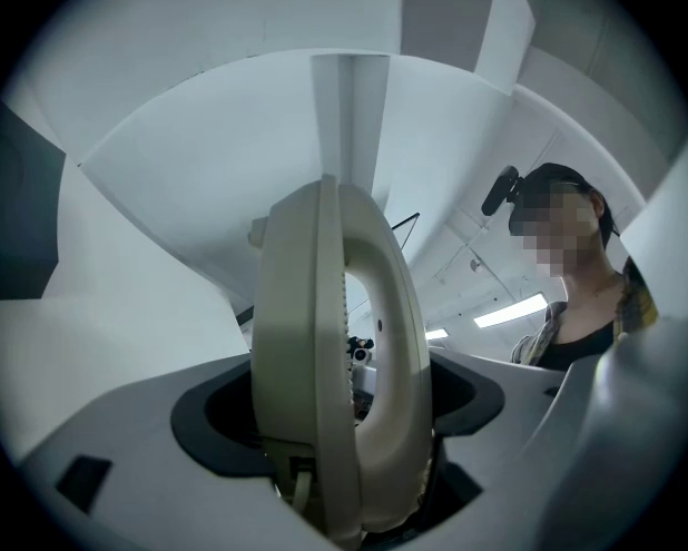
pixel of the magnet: No magnet in view
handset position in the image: [325, 369]
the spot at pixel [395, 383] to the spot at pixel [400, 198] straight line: 96.9cm
